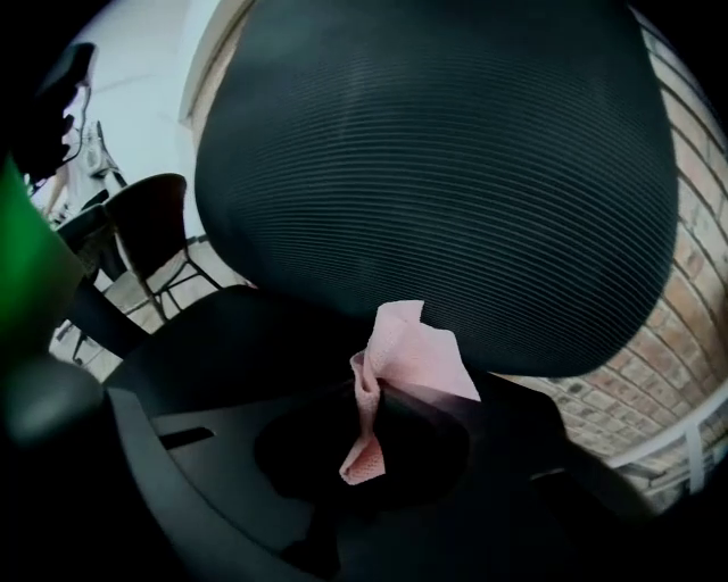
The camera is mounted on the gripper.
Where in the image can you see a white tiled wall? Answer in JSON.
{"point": null}
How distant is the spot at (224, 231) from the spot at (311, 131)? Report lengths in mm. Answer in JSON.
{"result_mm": 173}
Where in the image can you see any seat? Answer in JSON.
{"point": [228, 341]}
